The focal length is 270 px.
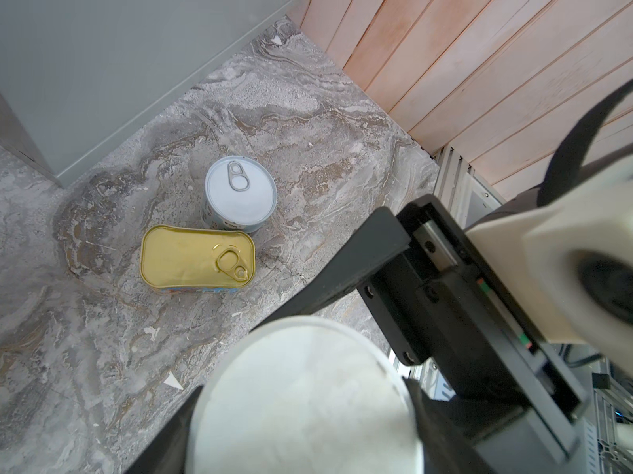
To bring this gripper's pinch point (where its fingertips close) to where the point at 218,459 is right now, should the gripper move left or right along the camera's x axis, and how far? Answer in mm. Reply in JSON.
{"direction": "left", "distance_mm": 20}

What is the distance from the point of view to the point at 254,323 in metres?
0.30

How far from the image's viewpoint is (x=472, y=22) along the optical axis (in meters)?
0.47

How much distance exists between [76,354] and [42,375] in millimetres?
24

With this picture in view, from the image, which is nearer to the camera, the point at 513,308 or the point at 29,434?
the point at 513,308

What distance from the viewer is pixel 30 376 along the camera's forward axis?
0.659 feet

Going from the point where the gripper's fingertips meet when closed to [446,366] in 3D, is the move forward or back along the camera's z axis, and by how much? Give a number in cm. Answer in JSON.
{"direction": "forward", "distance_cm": 4.0}

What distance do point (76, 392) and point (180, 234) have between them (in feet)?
0.49

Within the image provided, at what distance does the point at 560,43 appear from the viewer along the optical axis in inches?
17.76

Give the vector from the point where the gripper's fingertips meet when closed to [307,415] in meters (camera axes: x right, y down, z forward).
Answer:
(0.003, -0.006, -0.018)

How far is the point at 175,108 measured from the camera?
0.34 m

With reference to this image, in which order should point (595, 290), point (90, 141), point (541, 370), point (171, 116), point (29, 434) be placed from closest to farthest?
point (595, 290)
point (541, 370)
point (29, 434)
point (90, 141)
point (171, 116)

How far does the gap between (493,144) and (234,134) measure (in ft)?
1.78

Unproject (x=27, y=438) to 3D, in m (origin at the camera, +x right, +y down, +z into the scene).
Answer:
(-0.224, 0.146, 0.190)

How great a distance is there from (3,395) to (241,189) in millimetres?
245

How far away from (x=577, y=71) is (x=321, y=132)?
0.43m

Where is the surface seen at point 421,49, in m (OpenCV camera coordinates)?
(0.198, -0.333, 0.525)

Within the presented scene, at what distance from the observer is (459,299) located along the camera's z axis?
11.1 centimetres

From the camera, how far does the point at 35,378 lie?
20.2cm

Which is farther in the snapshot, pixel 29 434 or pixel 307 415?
pixel 29 434

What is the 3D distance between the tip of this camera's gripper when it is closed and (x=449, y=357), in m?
0.08

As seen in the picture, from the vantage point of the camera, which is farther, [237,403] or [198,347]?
[198,347]

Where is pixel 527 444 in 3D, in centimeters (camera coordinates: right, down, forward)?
(7.4, 6.8, 9.6)

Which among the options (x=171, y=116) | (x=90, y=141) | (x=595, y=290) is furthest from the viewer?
(x=171, y=116)

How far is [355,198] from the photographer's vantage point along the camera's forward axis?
17.11 inches

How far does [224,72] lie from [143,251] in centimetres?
28.9

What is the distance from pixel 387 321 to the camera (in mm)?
153
